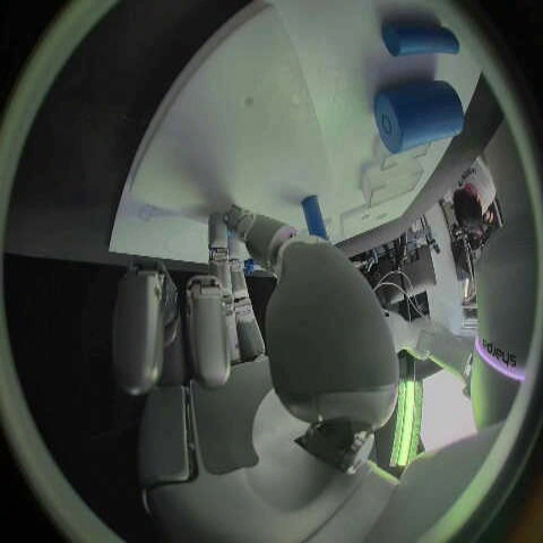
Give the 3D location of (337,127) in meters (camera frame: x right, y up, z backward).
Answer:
(0.046, 0.076, -0.078)

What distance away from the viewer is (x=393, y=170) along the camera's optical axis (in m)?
0.104

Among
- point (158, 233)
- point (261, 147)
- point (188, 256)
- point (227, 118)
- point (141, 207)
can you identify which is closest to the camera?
point (227, 118)

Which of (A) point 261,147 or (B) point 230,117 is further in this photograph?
(A) point 261,147

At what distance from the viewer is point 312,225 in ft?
0.412

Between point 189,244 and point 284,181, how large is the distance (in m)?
0.136

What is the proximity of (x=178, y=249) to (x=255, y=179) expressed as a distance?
0.140 meters

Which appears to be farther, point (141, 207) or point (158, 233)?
point (158, 233)

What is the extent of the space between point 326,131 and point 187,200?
10.3 cm

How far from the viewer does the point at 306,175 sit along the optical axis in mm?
110

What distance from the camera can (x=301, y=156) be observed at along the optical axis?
9.2 centimetres

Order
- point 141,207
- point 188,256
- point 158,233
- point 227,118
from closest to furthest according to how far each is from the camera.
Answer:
point 227,118, point 141,207, point 158,233, point 188,256

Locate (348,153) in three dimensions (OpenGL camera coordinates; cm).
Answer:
(6.6, 7.7, -10.0)

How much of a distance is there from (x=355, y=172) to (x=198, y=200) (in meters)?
0.143

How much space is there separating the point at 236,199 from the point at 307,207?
62 mm

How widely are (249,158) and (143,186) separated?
0.068 metres

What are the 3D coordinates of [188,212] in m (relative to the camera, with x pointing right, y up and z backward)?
(-0.063, 0.037, -0.107)

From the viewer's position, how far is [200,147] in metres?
0.066

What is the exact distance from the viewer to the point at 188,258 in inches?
8.43

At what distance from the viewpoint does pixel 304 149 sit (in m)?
0.087

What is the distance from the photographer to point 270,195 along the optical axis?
0.121 m

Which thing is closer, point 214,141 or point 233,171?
point 214,141

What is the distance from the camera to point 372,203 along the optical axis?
0.146 m
